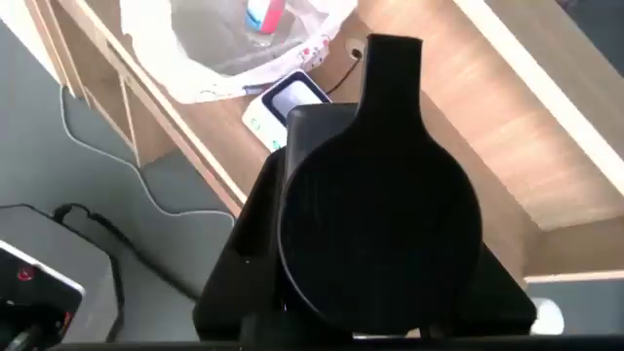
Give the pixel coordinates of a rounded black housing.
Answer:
[379,234]

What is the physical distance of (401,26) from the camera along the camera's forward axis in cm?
57.1
